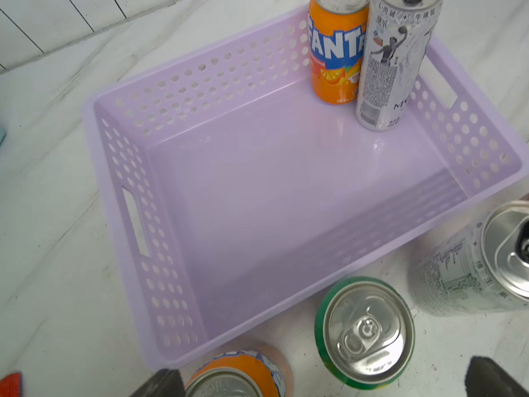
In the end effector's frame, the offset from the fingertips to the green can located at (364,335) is 3 cm to the right, 5 cm down and 6 cm forward.
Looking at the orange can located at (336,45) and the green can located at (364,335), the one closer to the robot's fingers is the green can.
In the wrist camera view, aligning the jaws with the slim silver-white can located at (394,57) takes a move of 7 cm to the right and 9 cm up.
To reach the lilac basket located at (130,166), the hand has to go left.
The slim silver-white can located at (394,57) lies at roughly 25 cm from the camera.
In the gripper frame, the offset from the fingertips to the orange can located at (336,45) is 3 cm to the right, 10 cm up and 25 cm forward.
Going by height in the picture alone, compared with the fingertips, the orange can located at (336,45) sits higher.
